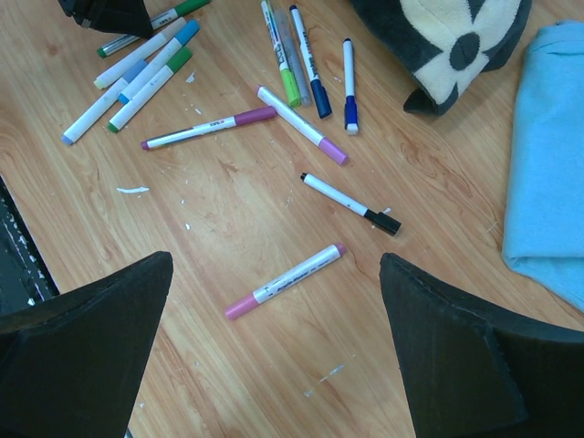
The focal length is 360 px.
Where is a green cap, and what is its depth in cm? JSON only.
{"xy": [183, 55], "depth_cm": 38.7}
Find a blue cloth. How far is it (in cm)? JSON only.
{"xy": [544, 218], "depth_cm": 30.2}
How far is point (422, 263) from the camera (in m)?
0.326
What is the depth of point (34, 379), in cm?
7.2
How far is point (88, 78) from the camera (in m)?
0.397
